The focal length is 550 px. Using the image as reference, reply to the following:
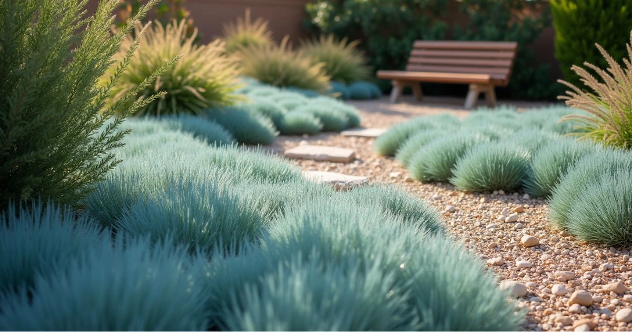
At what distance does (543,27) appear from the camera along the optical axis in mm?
9648

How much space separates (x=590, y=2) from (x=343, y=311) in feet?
22.3

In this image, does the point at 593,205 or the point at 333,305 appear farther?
the point at 593,205

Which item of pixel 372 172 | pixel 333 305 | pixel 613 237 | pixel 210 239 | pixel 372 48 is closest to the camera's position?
pixel 333 305

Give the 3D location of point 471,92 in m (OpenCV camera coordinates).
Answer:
(2.45, -1.16, 8.66)

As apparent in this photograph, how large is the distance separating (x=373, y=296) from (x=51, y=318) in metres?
0.77

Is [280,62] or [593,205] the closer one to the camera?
[593,205]

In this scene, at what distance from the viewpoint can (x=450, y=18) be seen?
1134 cm

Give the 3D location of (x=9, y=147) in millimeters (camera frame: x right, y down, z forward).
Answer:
(-1075, -66, 1932)

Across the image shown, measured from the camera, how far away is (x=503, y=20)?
1002 centimetres

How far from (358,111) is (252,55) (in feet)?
9.24

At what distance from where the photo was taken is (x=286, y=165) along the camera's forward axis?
124 inches

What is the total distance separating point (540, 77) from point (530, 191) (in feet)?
22.9

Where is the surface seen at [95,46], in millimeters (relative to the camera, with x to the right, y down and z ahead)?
(-918, -495, 2285)

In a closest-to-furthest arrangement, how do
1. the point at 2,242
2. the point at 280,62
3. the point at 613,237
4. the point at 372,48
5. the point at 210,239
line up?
the point at 2,242 → the point at 210,239 → the point at 613,237 → the point at 280,62 → the point at 372,48

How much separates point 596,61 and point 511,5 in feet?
12.1

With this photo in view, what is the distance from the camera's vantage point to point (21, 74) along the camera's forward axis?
1.89 m

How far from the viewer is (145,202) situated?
2.22 meters

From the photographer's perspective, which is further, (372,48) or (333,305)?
(372,48)

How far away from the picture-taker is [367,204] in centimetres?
228

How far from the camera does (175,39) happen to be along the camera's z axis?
5.44m

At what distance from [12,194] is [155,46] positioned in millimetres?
3502

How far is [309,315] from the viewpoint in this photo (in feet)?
4.15
